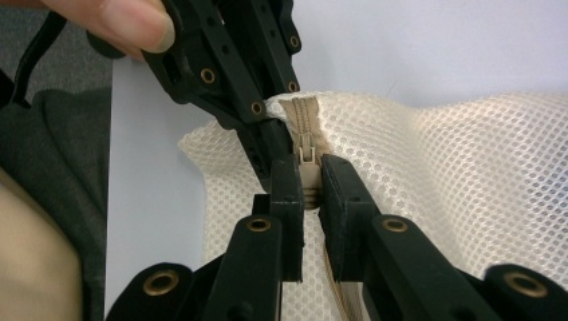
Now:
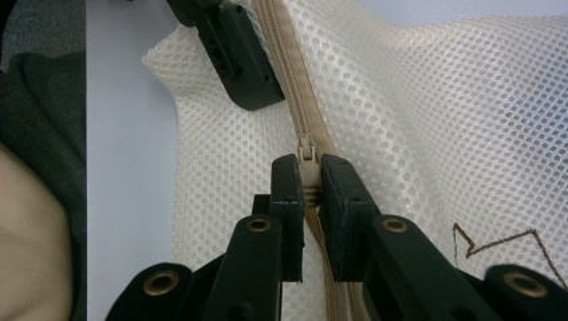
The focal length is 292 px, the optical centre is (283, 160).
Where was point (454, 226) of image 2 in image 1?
hidden
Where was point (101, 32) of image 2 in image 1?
[126, 90]
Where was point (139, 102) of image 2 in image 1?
[163, 165]
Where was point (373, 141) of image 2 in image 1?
hidden
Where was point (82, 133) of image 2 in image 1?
[99, 176]
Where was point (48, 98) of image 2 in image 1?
[67, 139]
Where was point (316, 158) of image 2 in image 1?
moved
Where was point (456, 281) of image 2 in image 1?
on the gripper
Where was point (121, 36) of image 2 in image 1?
[146, 95]
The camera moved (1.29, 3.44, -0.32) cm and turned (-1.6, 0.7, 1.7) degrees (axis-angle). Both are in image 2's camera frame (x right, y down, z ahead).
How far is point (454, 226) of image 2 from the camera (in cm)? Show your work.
Match in image 1: hidden, so can't triangulate
Estimated depth ≈ 15.0 cm
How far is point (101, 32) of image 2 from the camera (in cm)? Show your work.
Match in image 1: (126, 90)
Lens distortion: small
Corrected for the turn = (126, 90) rotated by (1.6, -0.7, -1.7) degrees = (118, 86)
Shift in y = 86 − 32 = 54 px
Pixels from centre = 86 − 160 = -74 px
Depth = (focal length × move down − pixels from centre × move ahead) / shift = (292 × 3.44 − (-74) × (-0.32)) / 54 = (1004.48 − 23.68) / 54 = 980.8 / 54 = 18.2 cm
